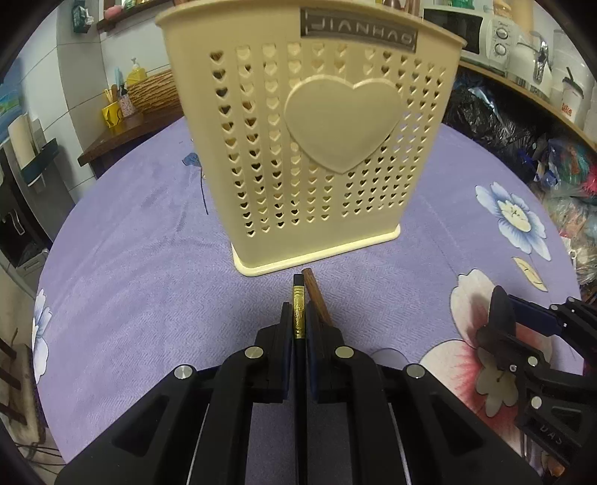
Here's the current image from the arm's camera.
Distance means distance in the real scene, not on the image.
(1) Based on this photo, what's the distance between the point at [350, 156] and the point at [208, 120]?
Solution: about 66 mm
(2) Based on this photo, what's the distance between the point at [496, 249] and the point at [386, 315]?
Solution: about 150 mm
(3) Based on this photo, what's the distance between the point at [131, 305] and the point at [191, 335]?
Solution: about 61 mm
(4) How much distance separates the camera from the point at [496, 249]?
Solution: about 165 mm
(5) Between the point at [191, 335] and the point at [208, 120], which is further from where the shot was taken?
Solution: the point at [191, 335]
